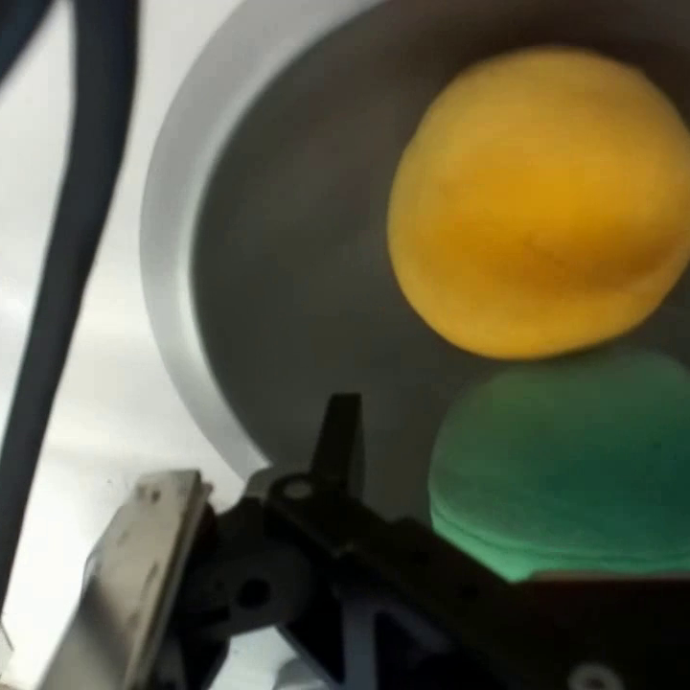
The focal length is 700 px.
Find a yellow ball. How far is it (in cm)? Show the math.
Pixel: (548, 202)
Edge pixels: (508, 54), (581, 348)
Apparent size = sqrt((581 - 508)^2 + (348 - 54)^2) = 303 px
True size: about 5.4 cm
Depth = focal length * true size / apparent size = 700 * 5.4 / 303 = 12.5 cm
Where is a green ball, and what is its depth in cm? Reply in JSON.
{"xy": [586, 477], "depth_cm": 13.3}
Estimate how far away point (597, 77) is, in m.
0.114
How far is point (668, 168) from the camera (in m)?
0.114
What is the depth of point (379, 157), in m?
0.137
